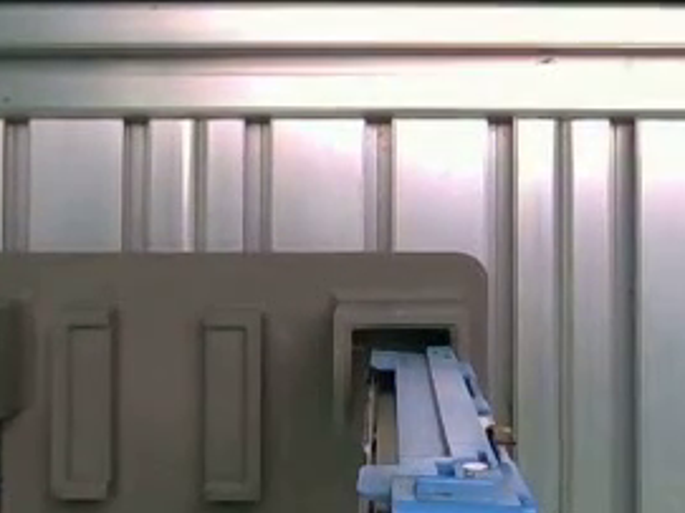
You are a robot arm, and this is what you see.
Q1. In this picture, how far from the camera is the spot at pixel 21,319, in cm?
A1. ~31.6 cm.

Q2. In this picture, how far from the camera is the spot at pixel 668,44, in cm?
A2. ~31.8 cm.

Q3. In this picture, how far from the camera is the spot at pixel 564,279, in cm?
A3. ~32.5 cm.

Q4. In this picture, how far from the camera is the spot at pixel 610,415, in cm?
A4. ~32.6 cm.

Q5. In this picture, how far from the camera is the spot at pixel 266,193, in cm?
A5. ~32.7 cm.

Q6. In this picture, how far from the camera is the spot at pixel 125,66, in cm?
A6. ~32.5 cm.

